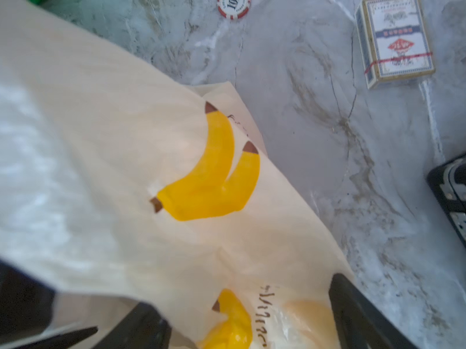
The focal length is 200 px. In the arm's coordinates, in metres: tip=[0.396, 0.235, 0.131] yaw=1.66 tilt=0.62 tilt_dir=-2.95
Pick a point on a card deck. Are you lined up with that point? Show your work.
Card deck: at (396, 42)
Spot straight below the gripper: (263, 242)
Error right in the image ~ 0.138 m
Error up in the image ~ 0.192 m
Image right, in the arm's axes = (cos(yaw), sin(yaw)) = (cos(1.66), sin(1.66)) = (-0.089, 0.996)
Image up, in the arm's axes = (-sin(yaw), cos(yaw)) = (-0.996, -0.089)
Move = error right * image right + error up * image up = 0.138 * (-0.089, 0.996) + 0.192 * (-0.996, -0.089) = (-0.204, 0.120) m
Goal = tip + move = (0.396, 0.235) + (-0.204, 0.120) = (0.192, 0.355) m
Length of the move = sqrt((-0.204)**2 + 0.120**2) = 0.237 m
Lined up (within 0.02 m)? 0.237 >= 0.02, so no
